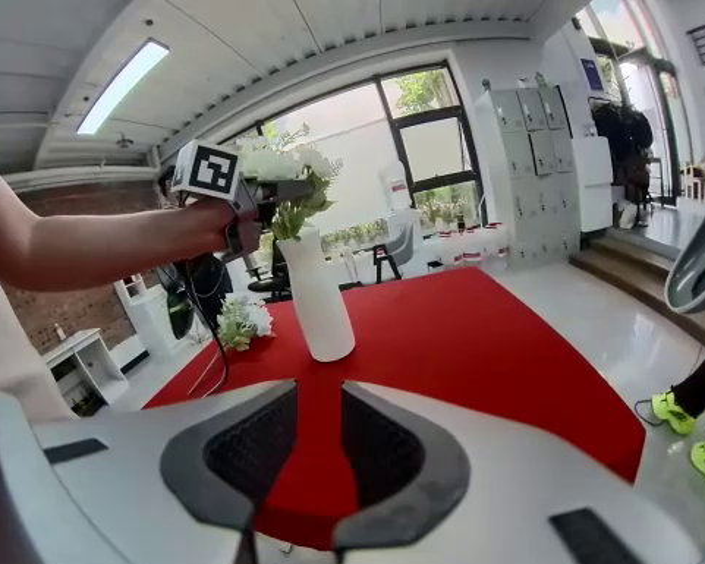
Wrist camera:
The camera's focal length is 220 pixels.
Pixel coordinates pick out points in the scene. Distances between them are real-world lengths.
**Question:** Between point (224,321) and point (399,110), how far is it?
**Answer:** I get 3.070m.

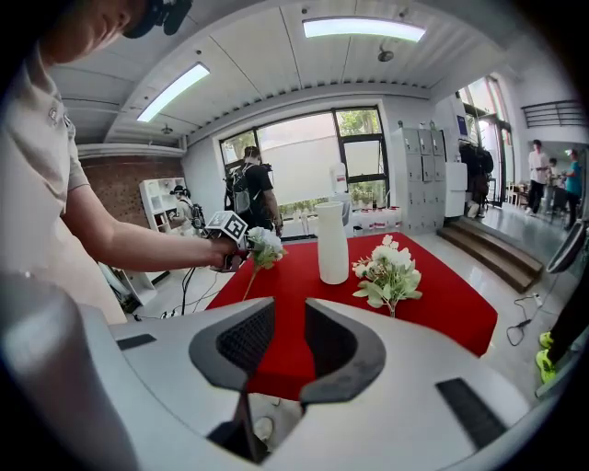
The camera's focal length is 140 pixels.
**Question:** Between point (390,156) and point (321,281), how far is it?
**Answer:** I get 2.980m.

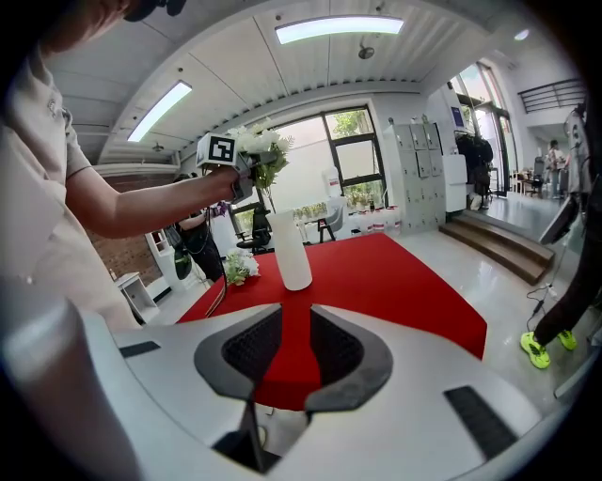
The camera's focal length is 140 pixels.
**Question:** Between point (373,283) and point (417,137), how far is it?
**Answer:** I get 2.684m.

